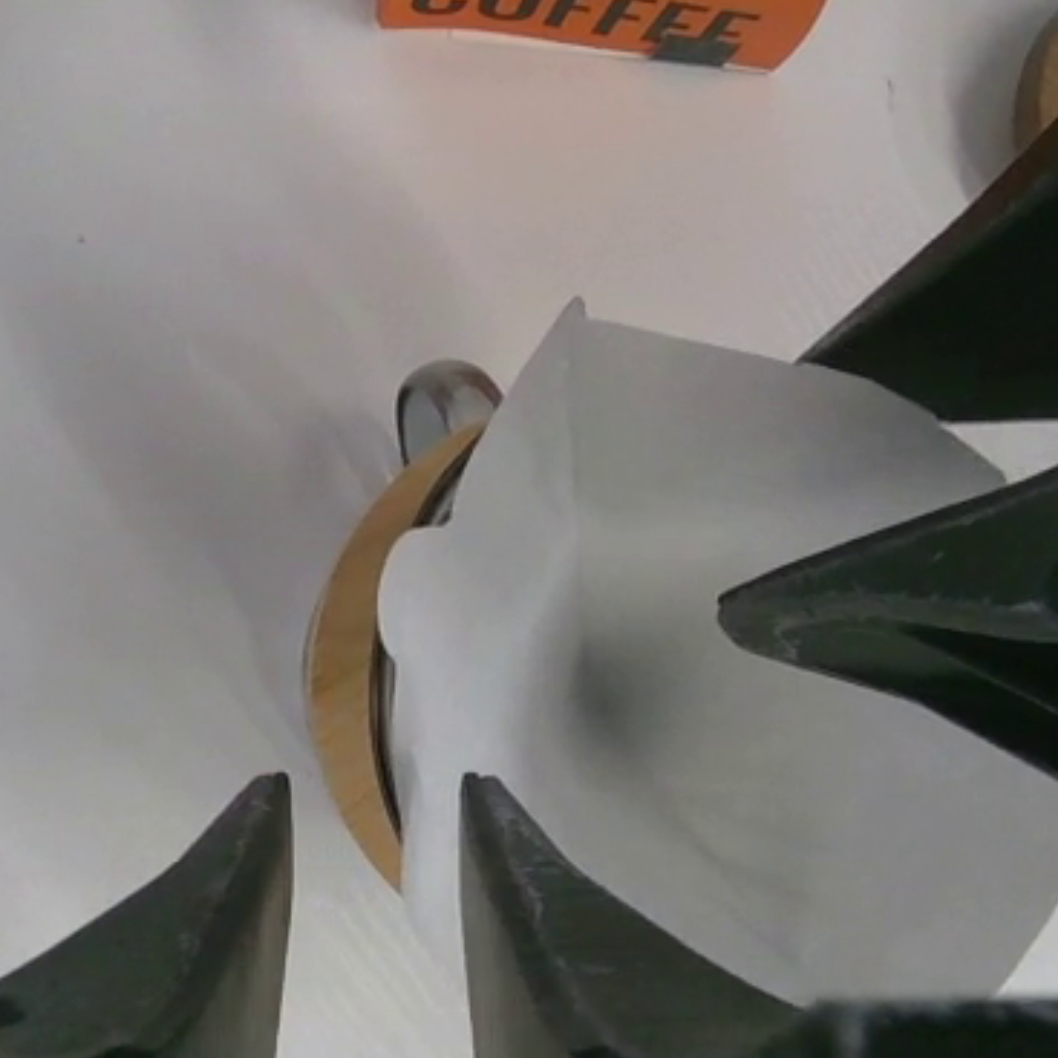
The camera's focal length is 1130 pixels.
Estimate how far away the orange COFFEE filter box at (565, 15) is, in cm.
32.0
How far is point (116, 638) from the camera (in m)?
0.324
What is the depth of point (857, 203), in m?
0.353
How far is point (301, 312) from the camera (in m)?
0.330
